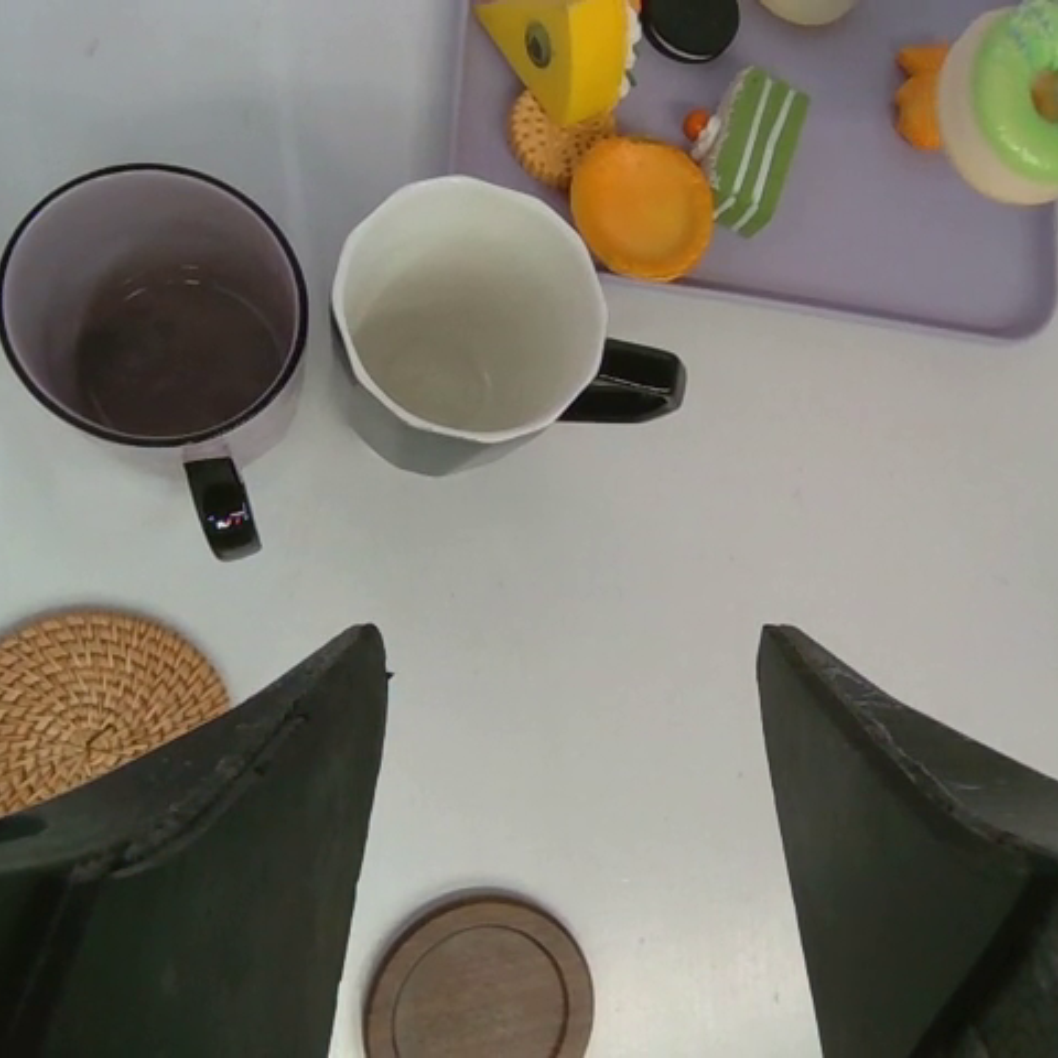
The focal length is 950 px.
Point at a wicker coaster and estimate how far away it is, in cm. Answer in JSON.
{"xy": [93, 684], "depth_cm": 34.3}
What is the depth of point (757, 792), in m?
0.412
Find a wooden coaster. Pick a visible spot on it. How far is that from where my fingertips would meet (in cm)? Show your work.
Where the fingertips would meet: pixel (572, 646), depth ~ 14.9 cm
Wooden coaster: pixel (483, 975), depth ~ 36.9 cm
Forward = object depth - fingertip depth = 36.9 - 14.9 = 22.0 cm
Right of the fingertips ~ -3.7 cm
Down from the fingertips ~ 15.5 cm
Straight-line distance = sqrt(forward**2 + right**2 + down**2) = sqrt(22.0**2 + (-3.7)**2 + 15.5**2) = 27.2 cm
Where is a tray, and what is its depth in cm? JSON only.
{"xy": [884, 243], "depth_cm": 45.8}
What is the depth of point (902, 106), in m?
0.460
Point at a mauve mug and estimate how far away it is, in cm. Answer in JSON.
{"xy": [153, 281], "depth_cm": 35.3}
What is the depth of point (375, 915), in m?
0.364
